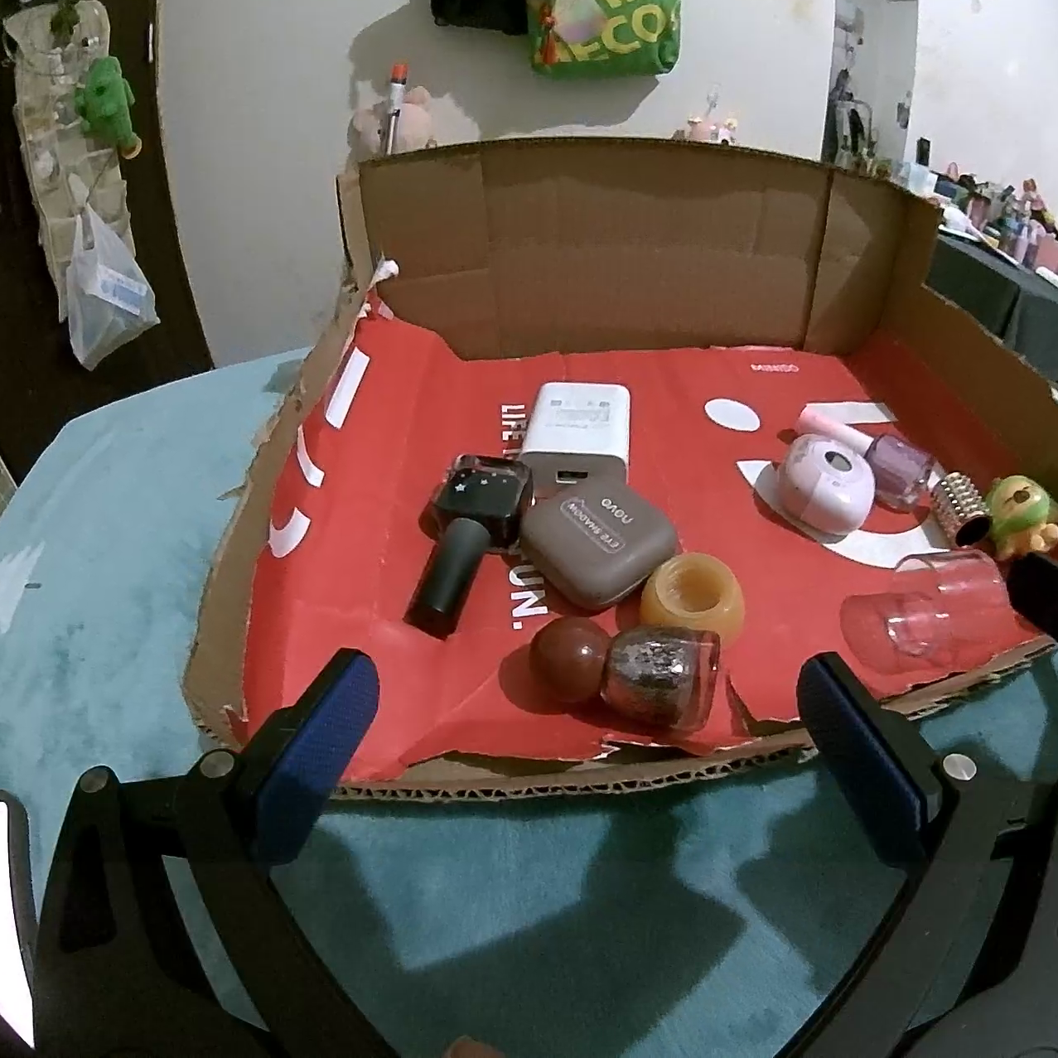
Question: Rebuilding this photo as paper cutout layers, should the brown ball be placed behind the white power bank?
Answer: no

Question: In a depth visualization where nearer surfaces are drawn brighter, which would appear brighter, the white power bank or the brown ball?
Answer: the brown ball

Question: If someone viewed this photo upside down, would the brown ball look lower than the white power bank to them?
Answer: no

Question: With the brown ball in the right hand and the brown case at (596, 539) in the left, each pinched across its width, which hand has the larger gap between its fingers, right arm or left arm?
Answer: left arm

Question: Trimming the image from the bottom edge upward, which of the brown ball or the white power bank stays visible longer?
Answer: the white power bank

